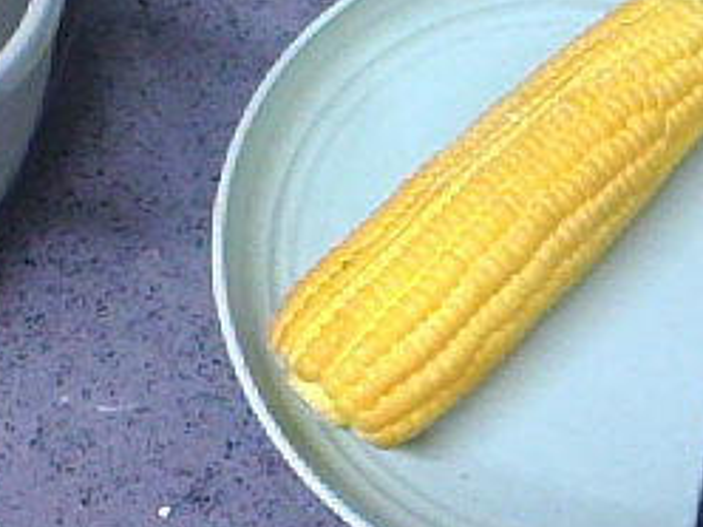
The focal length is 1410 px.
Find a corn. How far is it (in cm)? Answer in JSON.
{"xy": [409, 313], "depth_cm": 35.1}
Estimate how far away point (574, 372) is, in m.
0.383
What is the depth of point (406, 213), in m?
0.365
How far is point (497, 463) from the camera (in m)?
0.374
